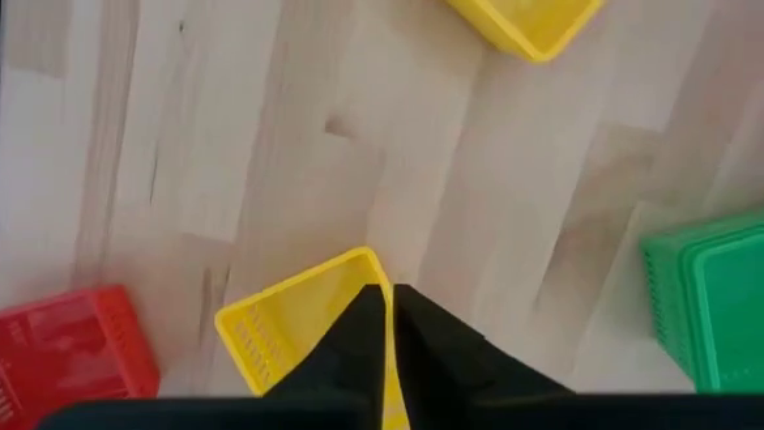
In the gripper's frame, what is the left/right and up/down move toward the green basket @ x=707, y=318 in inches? Right 8.2 in, down 3.2 in
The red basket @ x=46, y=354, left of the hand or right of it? Left
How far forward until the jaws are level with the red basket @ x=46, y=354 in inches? 7.1 in
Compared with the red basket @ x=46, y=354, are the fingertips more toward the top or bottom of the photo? Top
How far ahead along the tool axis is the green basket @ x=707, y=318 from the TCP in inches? 4.9 in
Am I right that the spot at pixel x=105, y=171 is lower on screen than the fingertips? No
